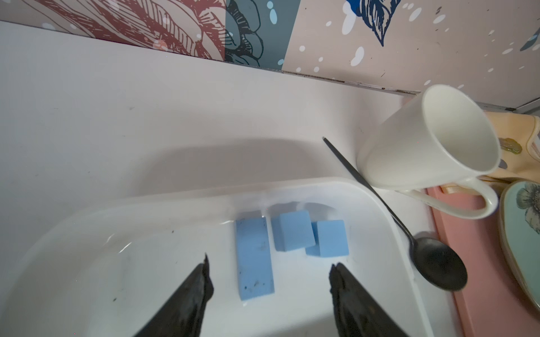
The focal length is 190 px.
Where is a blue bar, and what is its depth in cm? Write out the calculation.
Location: (254, 259)
Endpoints: (236, 260), (270, 257)
Span in pixels = √((270 − 236)² + (260 − 257)²) = 34 px
True span ≈ 3.0 cm
Depth = focal length × true span ÷ span in pixels = 190 × 3.0 ÷ 34 = 16.8 cm
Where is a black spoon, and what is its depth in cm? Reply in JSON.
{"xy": [441, 265], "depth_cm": 20.9}
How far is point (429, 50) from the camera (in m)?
0.29
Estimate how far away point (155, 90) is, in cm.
21.5
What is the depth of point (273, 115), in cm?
24.3
